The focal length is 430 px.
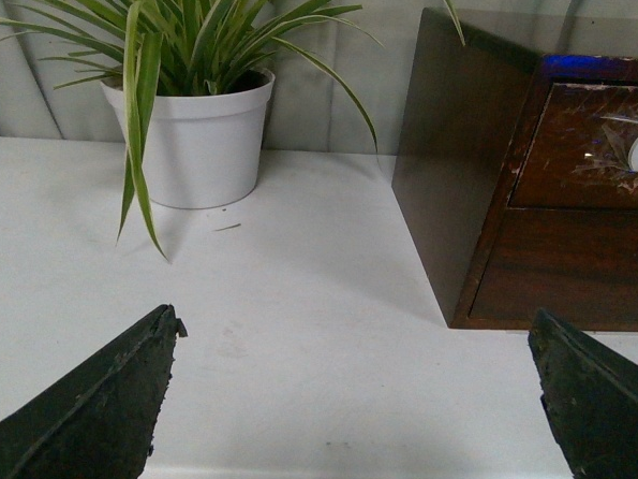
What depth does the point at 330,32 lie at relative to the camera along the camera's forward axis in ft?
1.72

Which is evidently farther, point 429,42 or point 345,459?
point 429,42

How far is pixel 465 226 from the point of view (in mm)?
316

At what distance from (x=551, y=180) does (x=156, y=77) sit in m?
0.31

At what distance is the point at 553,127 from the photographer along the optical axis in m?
0.25

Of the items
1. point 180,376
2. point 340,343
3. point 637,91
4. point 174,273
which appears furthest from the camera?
point 174,273

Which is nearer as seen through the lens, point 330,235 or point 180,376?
point 180,376

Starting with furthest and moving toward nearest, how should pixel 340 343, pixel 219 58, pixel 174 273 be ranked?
pixel 219 58 → pixel 174 273 → pixel 340 343

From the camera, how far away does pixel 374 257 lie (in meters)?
0.42

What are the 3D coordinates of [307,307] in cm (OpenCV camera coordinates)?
(-1.0, 5.7, 35.6)

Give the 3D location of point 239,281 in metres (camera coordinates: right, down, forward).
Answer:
(-0.070, 0.038, 0.377)

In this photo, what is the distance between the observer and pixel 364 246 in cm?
43.9

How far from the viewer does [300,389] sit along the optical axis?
0.29m

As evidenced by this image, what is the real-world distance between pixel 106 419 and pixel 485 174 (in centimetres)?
27.3

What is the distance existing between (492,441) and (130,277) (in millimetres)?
308

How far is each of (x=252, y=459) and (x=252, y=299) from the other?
5.52 inches

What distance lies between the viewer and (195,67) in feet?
1.33

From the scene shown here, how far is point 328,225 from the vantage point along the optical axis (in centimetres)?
46.9

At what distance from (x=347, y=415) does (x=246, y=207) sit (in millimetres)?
281

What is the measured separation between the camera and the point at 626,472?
74mm

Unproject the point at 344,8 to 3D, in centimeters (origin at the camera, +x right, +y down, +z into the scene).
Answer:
(2.9, -26.1, 48.2)

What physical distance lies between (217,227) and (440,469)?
30.8 cm

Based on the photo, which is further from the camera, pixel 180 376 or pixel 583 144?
pixel 180 376
